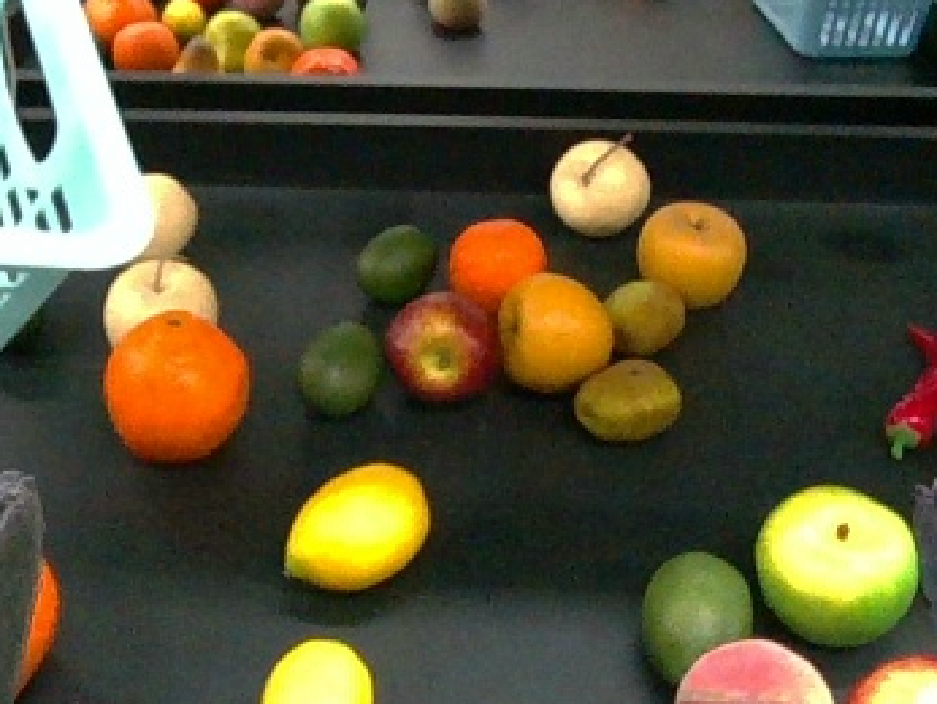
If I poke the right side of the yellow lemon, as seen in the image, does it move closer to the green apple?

no

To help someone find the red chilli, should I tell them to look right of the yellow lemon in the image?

yes

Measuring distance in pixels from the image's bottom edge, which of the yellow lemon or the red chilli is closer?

the yellow lemon

